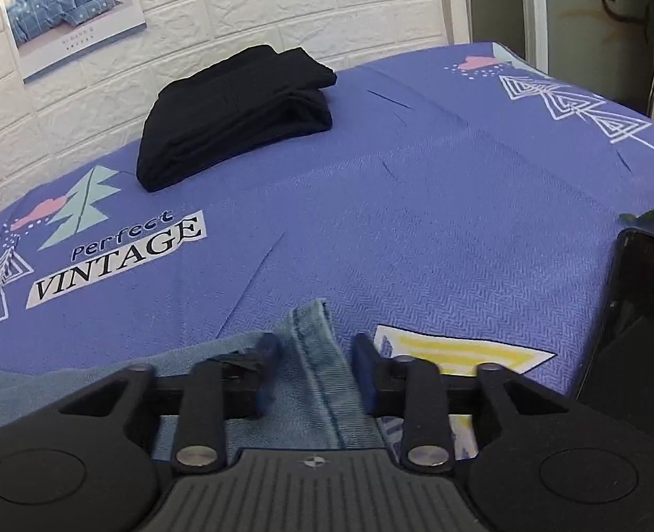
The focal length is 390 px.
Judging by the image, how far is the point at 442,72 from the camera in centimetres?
42.8

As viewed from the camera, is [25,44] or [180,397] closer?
[180,397]

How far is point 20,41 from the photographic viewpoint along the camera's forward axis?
36.0 cm

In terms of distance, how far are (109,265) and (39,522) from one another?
0.26 metres

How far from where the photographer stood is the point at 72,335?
210mm

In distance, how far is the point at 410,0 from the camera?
0.53m

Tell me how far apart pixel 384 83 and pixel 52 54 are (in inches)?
18.07

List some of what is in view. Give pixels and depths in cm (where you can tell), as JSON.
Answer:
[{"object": "folded black garment", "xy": [235, 112], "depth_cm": 33.9}, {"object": "jeans", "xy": [314, 376]}, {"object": "bedsheet", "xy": [420, 197], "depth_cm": 24.7}]

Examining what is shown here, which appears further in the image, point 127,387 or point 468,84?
point 468,84

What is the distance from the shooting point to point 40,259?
292mm

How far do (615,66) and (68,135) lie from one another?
1185 millimetres

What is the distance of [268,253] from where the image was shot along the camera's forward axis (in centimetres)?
23.4

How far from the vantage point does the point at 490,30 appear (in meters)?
0.59

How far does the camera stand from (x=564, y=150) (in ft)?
0.85

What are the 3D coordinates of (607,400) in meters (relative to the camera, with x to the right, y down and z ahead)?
(0.103, 0.050, 0.112)

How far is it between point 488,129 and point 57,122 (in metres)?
0.56

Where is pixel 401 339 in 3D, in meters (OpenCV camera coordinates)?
(0.031, 0.031, 0.163)
